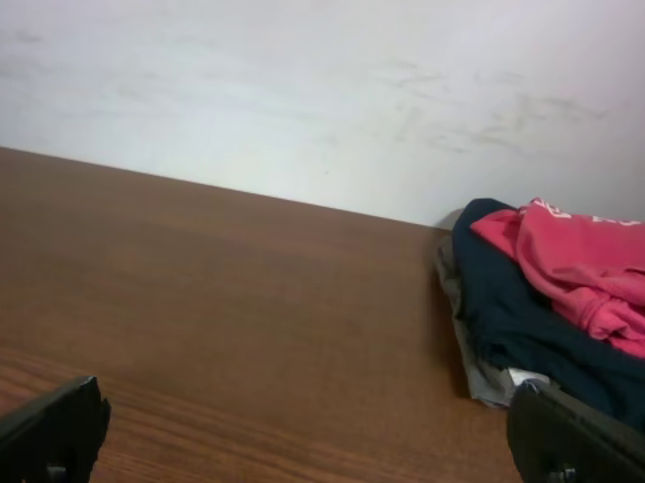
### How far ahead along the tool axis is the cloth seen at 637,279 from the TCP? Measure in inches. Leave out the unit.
8.8

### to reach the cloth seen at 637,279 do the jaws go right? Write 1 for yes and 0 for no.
1

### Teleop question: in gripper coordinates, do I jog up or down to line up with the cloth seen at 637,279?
down

